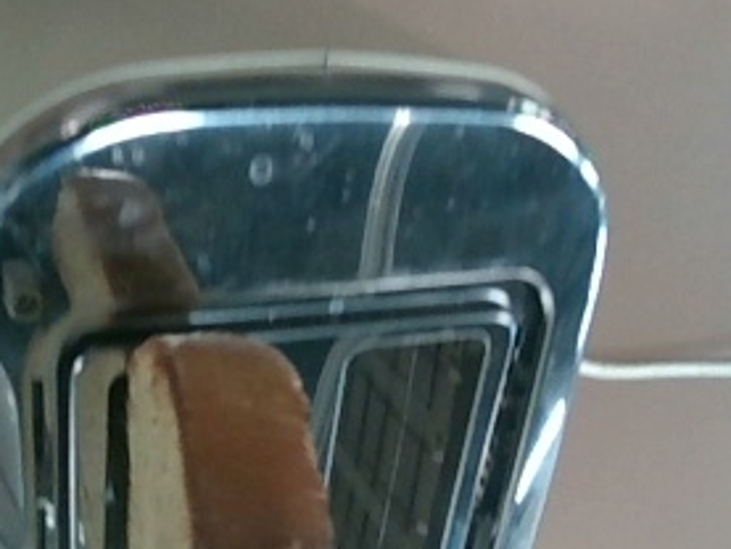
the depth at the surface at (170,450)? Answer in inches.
5 in

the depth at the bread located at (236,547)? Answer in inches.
5 in

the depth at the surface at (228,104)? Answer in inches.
8 in

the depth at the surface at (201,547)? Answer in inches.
5 in

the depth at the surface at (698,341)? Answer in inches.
22 in

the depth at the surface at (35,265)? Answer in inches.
7 in

